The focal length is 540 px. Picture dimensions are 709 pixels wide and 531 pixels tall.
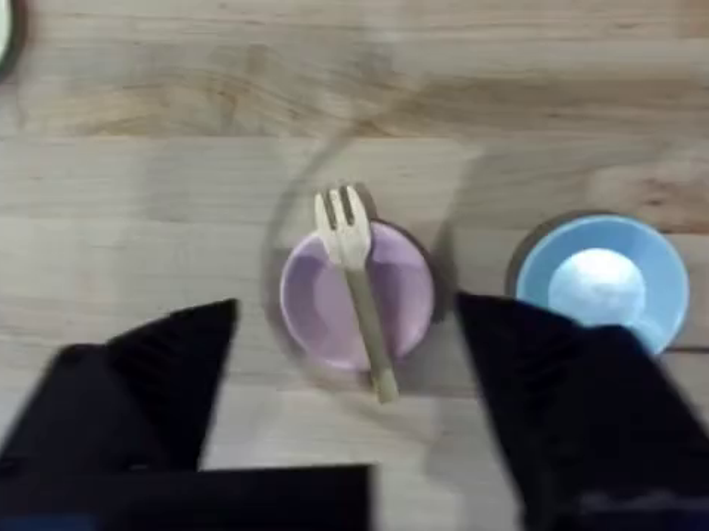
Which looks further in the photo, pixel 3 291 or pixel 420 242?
pixel 3 291

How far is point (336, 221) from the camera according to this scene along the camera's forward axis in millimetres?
273

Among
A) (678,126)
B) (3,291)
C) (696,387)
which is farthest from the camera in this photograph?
(3,291)

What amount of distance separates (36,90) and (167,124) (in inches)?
3.00

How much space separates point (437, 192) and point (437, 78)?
0.06m

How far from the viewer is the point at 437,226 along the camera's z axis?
0.28 meters

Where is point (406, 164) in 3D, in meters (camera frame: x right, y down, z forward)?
(0.026, -0.051, 0.272)

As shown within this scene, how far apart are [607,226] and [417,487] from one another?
171 mm

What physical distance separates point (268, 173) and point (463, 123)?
10.2 centimetres

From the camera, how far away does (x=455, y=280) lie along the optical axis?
0.28 meters

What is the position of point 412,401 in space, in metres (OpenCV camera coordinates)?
(0.031, 0.074, 0.294)

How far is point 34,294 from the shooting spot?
0.31 m

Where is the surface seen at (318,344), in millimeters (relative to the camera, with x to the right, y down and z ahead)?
(-19, 41, 284)

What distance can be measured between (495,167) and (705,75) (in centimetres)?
10.2

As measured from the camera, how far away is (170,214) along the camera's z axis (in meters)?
0.29

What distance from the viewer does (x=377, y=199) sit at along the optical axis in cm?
27.7

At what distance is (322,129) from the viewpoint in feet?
0.90

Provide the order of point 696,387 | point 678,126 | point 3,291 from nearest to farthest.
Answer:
1. point 678,126
2. point 696,387
3. point 3,291

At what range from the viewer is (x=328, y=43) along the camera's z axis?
0.27 m

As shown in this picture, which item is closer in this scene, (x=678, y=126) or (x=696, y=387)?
(x=678, y=126)

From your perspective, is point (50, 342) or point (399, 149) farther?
point (50, 342)

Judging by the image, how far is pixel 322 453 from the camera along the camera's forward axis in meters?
0.30

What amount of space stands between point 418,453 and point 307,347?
0.09m
